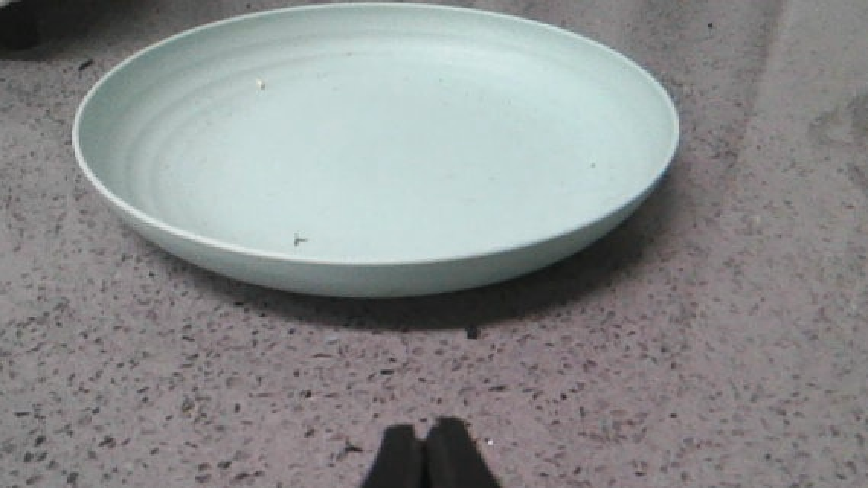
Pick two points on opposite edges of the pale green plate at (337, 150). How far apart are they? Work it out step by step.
Actual size ≈ 18.1 cm
Edges: (75, 150), (675, 150)
Apparent size = 675 − 75 = 600 px
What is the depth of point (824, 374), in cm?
19.6
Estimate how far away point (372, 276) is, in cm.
18.6
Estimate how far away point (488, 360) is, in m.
0.20
